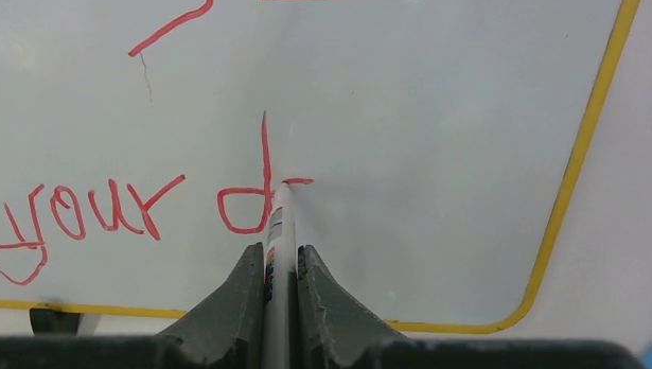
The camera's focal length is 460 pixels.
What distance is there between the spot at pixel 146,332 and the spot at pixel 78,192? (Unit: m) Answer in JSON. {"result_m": 0.101}
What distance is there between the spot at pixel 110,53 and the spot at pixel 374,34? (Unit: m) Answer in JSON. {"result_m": 0.117}
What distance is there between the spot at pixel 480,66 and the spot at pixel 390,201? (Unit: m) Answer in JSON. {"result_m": 0.075}
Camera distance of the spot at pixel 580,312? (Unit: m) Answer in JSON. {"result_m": 0.299}
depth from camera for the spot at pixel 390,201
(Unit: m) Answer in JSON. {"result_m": 0.235}
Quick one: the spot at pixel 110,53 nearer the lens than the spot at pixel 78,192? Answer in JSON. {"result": true}
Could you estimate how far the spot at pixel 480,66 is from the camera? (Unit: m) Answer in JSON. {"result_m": 0.206}
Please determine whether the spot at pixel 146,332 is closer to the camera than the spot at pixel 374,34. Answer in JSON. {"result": false}
